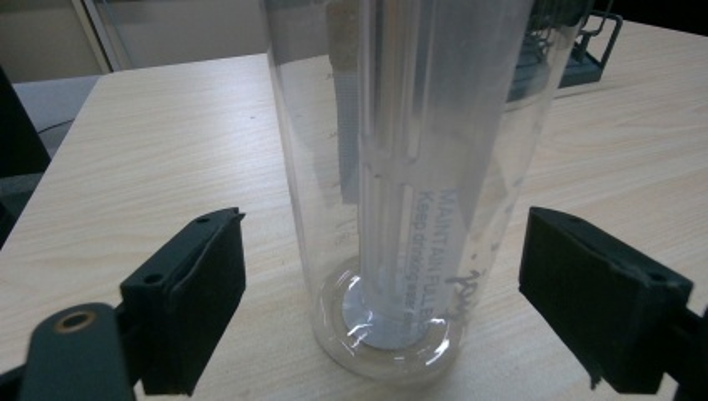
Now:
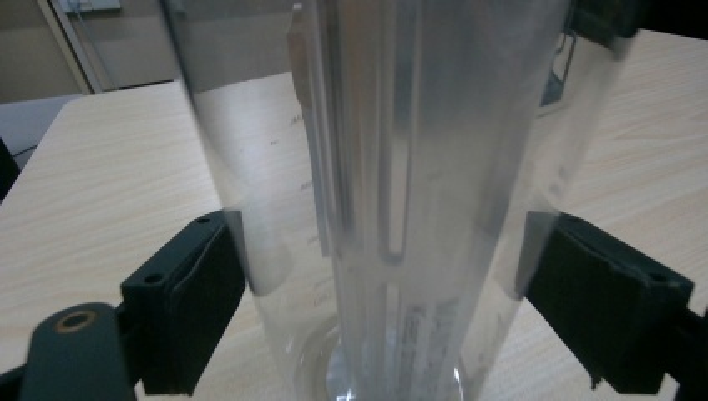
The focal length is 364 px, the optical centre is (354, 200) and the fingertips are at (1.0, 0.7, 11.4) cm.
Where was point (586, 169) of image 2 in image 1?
[586, 151]
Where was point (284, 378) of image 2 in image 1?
[308, 305]
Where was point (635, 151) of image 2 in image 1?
[635, 137]
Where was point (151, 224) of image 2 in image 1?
[186, 182]
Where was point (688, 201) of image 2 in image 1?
[679, 181]
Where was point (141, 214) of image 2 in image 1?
[176, 174]
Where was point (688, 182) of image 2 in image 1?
[682, 166]
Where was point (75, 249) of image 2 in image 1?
[119, 201]
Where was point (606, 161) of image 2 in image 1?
[606, 145]
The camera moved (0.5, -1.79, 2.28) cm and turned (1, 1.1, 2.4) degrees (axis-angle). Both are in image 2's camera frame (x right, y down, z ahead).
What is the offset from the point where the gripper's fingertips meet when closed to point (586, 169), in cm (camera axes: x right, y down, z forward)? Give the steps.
Same point in image 1: (586, 151)
Lens distortion: small
Corrected for the turn = (586, 151) rotated by (-1, -1.1, -2.4) degrees = (574, 149)
Parallax in y = 149 - 169 = -20 px
Pixels from centre = 149 - 200 = -51 px
Depth = (focal length × move down - pixels from centre × move ahead) / parallax = (364 × (-1.79) - (-51) × 2.28) / (-20) = (-651.56 - (-116.28)) / (-20) = -535.28 / (-20) = 26.8 cm
Right of the camera ≈ 17.3 cm
Down from the camera ≈ -2.3 cm
Offset = (right, down, depth) - fingertips = (17.3, -2.3, 26.8) - (1.0, 0.7, 11.4) = (16.3, -3.0, 15.4) cm
Between the fingers? no
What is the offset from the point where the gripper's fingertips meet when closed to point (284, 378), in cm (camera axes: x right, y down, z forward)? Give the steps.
Same point in image 1: (308, 305)
Lens distortion: small
Corrected for the turn = (308, 305) rotated by (-1, -1.1, -2.4) degrees = (305, 314)
Parallax in y = 314 - 378 = -64 px
Pixels from centre = 314 - 200 = 114 px
Depth = (focal length × move down - pixels from centre × move ahead) / parallax = (364 × (-1.79) - 114 × 2.28) / (-64) = (-651.56 - 259.92) / (-64) = -911.48 / (-64) = 14.2 cm
Right of the camera = (x - centre x) × depth / focal length = (284 - 354) × 14.2 / 364 = -2.7 cm
Down from the camera = (y - centre y) × depth / focal length = (378 - 200) × 14.2 / 364 = 6.9 cm
Offset = (right, down, depth) - fingertips = (-2.7, 6.9, 14.2) - (1.0, 0.7, 11.4) = (-3.7, 6.2, 2.8) cm
Between the fingers? no
